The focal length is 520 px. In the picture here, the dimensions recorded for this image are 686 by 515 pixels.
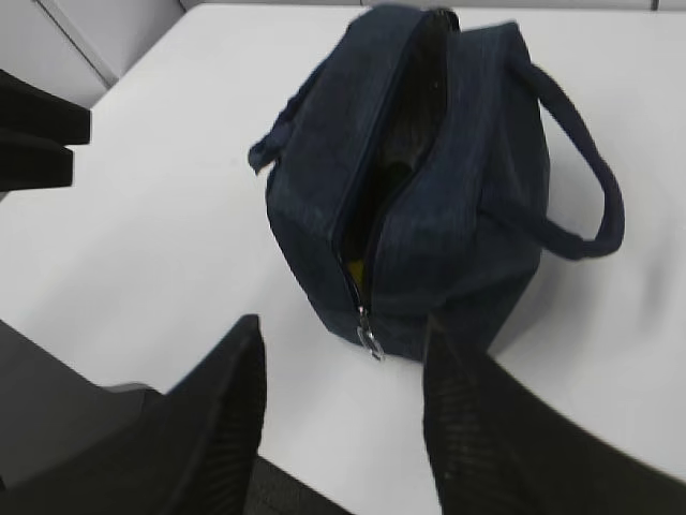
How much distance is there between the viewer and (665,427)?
1.090 ft

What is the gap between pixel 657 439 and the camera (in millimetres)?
330

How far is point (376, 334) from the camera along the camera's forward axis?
37.1 centimetres

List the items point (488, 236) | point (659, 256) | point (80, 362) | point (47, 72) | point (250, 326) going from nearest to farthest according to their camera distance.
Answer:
1. point (250, 326)
2. point (488, 236)
3. point (659, 256)
4. point (80, 362)
5. point (47, 72)

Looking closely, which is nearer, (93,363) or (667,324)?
(667,324)

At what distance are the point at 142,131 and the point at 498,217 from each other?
2.104ft

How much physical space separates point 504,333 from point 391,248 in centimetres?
17.5

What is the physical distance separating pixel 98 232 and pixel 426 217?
1.712 ft

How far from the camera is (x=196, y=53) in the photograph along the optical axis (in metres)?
0.866

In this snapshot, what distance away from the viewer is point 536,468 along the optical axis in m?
0.065

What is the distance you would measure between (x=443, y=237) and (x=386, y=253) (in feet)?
0.102

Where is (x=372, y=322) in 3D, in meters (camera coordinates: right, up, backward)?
(0.018, -0.056, -0.354)

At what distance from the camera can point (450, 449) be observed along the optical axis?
97 mm

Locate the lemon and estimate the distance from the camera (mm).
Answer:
[354, 271], 319 mm

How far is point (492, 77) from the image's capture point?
0.313 meters

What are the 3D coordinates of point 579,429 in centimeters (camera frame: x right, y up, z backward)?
(3.3, -2.7, -7.6)

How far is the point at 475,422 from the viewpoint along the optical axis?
0.267ft

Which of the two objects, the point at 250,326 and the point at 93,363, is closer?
the point at 250,326

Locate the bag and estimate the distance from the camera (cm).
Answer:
[450, 193], 27.5 cm
